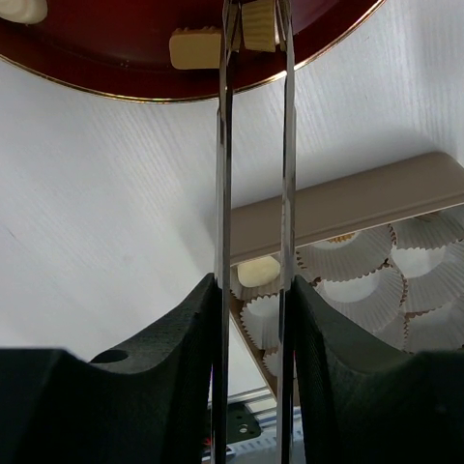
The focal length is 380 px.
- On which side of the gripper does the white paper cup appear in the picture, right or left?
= right
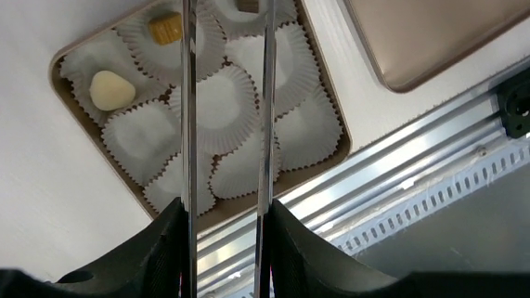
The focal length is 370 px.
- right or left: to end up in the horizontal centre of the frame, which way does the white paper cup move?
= right
